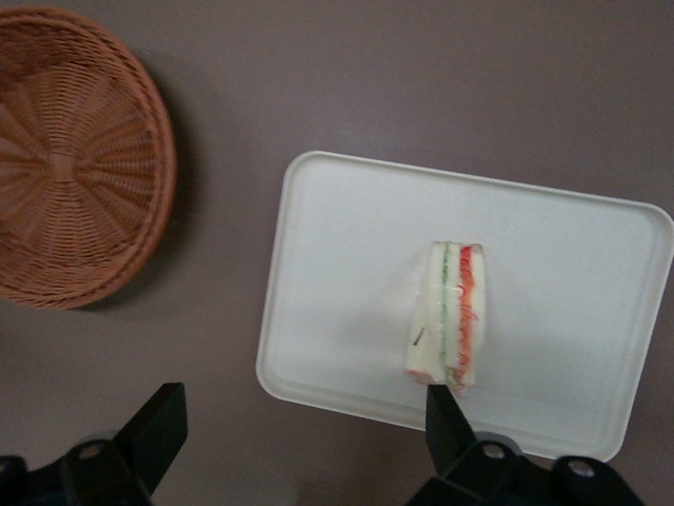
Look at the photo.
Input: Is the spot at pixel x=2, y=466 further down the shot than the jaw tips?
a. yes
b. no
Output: a.
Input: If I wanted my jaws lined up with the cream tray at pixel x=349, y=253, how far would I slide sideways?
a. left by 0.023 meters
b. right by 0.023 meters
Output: b.
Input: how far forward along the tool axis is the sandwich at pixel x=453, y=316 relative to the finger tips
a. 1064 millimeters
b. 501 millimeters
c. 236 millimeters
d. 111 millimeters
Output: c.
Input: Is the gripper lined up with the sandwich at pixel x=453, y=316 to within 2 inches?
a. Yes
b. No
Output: b.
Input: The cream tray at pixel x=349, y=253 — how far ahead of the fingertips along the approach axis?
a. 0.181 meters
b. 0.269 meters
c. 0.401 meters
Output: b.
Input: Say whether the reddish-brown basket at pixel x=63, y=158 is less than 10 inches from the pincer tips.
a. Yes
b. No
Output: b.
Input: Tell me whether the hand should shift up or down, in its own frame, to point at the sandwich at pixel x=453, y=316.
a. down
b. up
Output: a.
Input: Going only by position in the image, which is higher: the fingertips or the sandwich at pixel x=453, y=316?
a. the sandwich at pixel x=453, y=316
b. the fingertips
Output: a.
